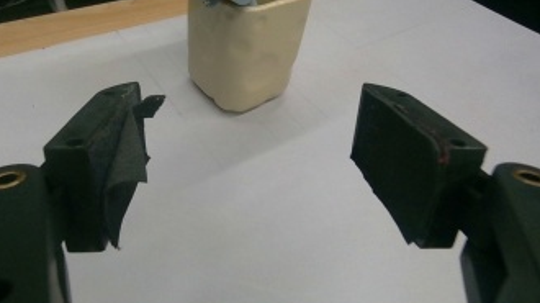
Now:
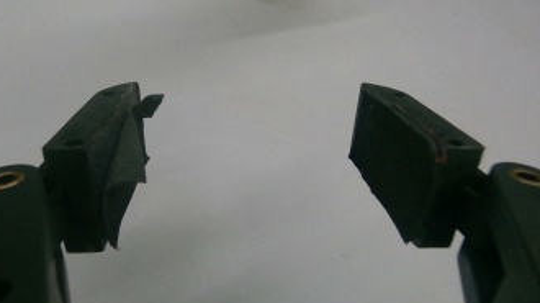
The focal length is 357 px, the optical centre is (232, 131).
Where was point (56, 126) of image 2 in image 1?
out of view
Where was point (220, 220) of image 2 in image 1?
out of view
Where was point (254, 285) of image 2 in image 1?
out of view
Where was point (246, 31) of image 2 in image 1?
[221, 163]
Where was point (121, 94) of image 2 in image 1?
on the gripper
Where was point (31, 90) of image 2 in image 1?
hidden
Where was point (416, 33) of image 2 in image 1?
hidden
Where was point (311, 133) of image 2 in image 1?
[285, 278]
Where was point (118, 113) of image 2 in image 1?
on the gripper
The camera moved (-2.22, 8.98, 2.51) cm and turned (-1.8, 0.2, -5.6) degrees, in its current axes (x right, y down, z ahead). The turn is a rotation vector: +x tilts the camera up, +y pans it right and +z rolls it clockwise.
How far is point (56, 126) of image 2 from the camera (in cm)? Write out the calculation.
In image 1: out of view, so can't triangulate
Depth ≈ 17.9 cm
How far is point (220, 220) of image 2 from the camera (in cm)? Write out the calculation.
In image 1: out of view, so can't triangulate
Depth ≈ 16.2 cm
